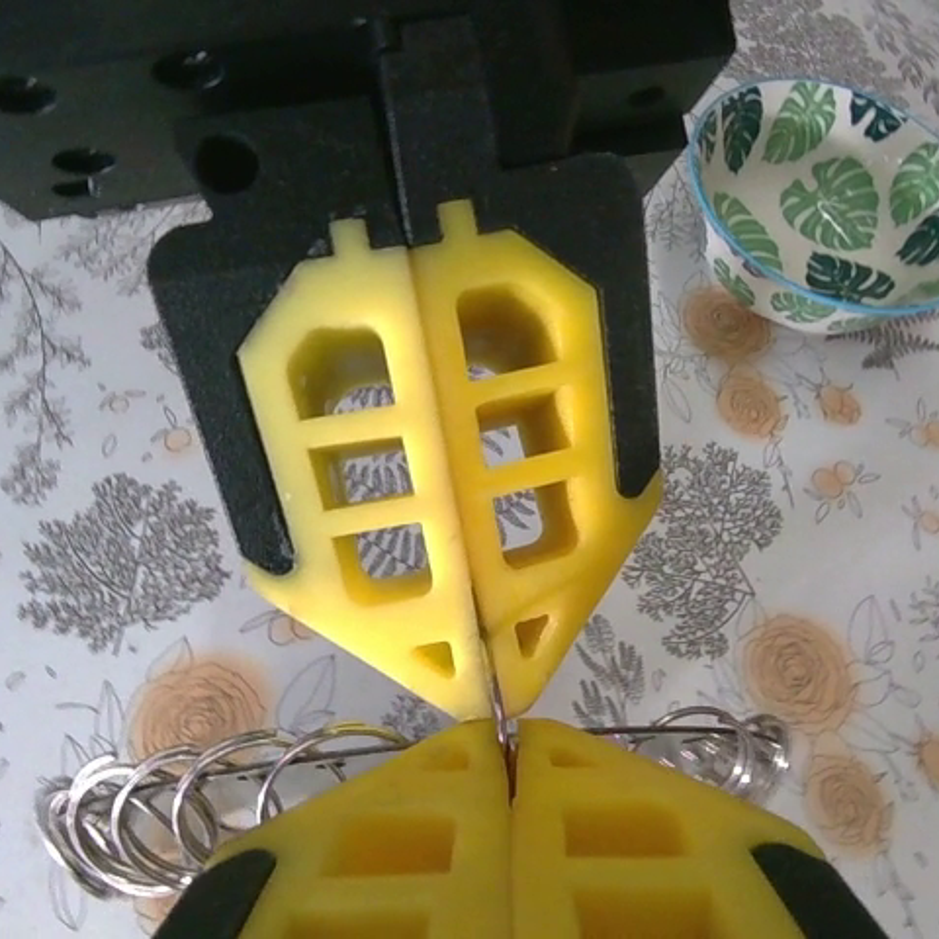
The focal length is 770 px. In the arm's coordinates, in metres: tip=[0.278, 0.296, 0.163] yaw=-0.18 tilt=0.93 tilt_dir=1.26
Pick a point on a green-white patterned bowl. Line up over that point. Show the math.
Green-white patterned bowl: at (838, 177)
Where the gripper would land: (421, 822)
Error right in the image ~ 0.174 m
Error up in the image ~ 0.258 m
Image right, in the arm's axes = (cos(yaw), sin(yaw)) = (cos(-0.18), sin(-0.18)) = (0.984, -0.179)
Image up, in the arm's axes = (-sin(yaw), cos(yaw)) = (0.179, 0.984)
Move = error right * image right + error up * image up = 0.174 * (0.984, -0.179) + 0.258 * (0.179, 0.984) = (0.217, 0.223) m
New position = tip + move = (0.278, 0.296) + (0.217, 0.223) = (0.495, 0.519) m
Length of the move = sqrt(0.217**2 + 0.223**2) = 0.311 m
Lined up before the move (within 0.02 m)? 0.311 >= 0.02, so no
